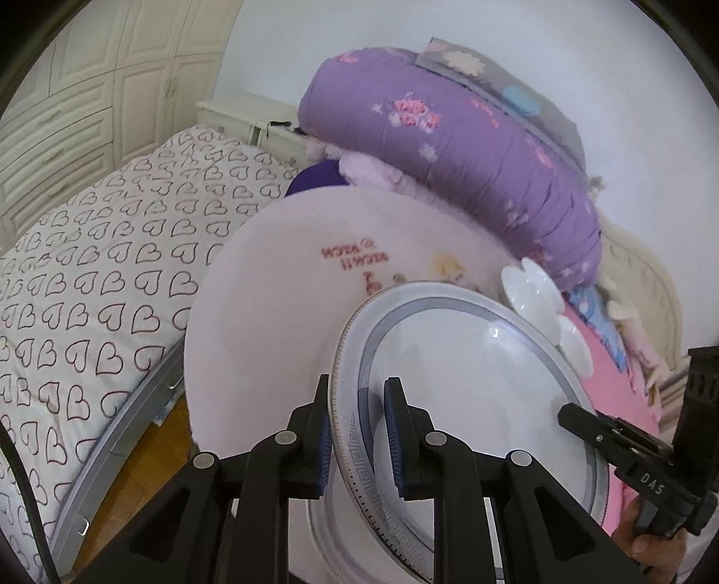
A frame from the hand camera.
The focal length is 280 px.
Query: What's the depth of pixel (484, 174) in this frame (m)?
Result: ~0.59 meters
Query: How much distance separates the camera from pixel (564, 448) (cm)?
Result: ~15 centimeters
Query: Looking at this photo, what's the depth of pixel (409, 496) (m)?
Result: ~0.07 meters
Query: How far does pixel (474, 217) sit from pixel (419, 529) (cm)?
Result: ~81 centimeters
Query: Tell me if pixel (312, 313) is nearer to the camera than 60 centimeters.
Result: yes
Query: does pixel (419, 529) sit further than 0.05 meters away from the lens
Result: yes
